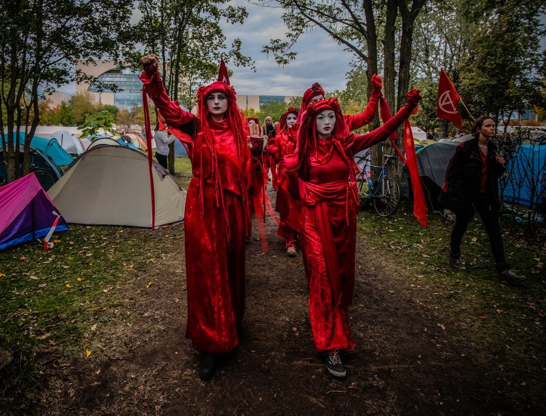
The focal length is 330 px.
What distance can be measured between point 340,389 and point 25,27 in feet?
24.7

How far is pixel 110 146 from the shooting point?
22.2 ft

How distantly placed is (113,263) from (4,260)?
1.59 metres

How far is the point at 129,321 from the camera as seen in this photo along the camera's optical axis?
11.3 ft

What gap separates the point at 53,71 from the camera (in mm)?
7117

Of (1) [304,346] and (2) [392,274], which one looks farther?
(2) [392,274]

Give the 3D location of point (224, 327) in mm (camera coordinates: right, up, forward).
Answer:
(-381, -937, 2613)

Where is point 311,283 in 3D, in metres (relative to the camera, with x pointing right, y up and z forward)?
(0.32, -0.62, 2.74)

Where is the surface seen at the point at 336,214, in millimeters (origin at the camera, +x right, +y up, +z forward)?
(531, -55, 2797)

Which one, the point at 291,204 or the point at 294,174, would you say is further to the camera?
the point at 291,204

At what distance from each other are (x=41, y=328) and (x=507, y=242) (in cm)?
672

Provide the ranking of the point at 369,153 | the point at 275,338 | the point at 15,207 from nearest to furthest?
the point at 275,338, the point at 15,207, the point at 369,153

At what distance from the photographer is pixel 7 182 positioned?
27.1 feet

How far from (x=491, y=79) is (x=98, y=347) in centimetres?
1318

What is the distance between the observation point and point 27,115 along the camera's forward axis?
7.72m

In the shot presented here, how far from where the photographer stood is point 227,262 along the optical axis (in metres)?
2.70

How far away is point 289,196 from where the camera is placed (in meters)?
5.16

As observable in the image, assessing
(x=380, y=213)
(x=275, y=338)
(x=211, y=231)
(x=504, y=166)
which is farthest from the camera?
(x=380, y=213)

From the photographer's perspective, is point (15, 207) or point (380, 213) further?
point (380, 213)

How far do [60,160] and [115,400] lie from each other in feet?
51.6

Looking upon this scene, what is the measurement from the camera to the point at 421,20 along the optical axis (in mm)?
22188

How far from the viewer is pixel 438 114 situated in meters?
3.95

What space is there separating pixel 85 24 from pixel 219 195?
664 cm
